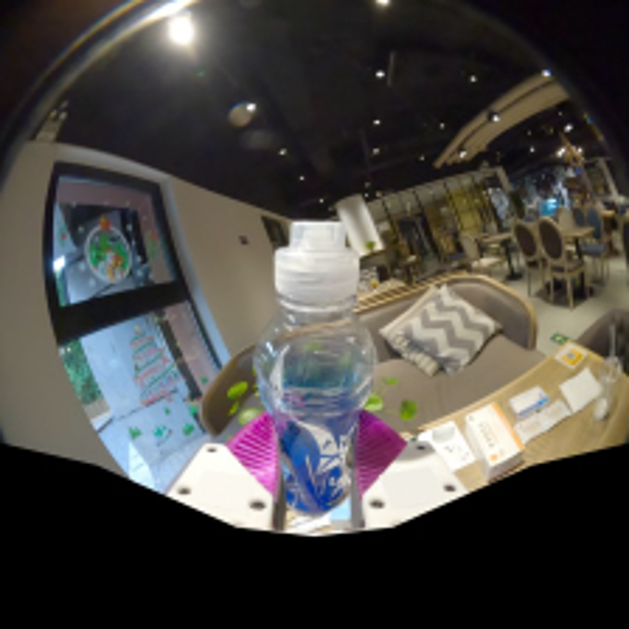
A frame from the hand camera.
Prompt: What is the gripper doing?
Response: Holding a clear plastic bottle

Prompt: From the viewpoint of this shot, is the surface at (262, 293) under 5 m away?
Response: Yep.

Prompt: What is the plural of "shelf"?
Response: Shelves

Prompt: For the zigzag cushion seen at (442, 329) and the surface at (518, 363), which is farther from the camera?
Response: The zigzag cushion seen at (442, 329).

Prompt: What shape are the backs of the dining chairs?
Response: The chair backs are rounded ovals.

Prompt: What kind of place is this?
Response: It looks like a café or restaurant with a sofa, tables and chairs.

